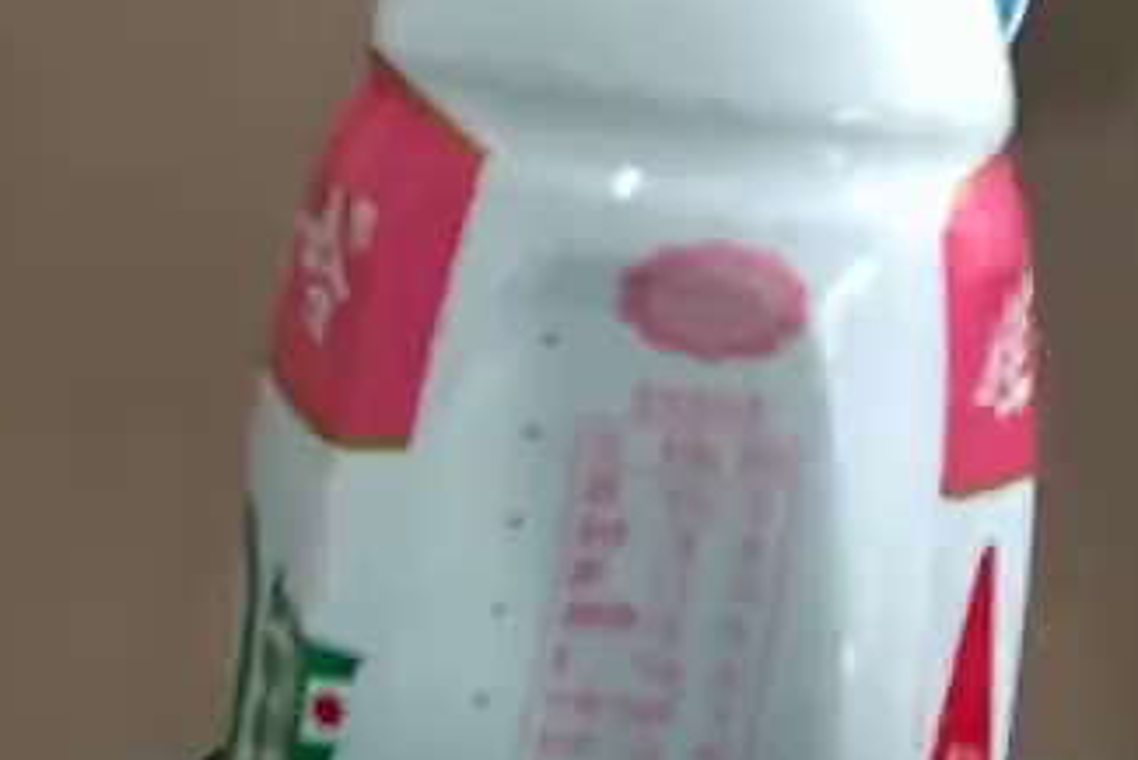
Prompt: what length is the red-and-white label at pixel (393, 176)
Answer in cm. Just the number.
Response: 2.3

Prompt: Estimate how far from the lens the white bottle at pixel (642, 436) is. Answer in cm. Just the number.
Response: 8.4

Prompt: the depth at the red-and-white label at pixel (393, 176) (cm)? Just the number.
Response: 8.6

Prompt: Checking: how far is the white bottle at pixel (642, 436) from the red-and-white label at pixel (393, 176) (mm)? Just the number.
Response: 23

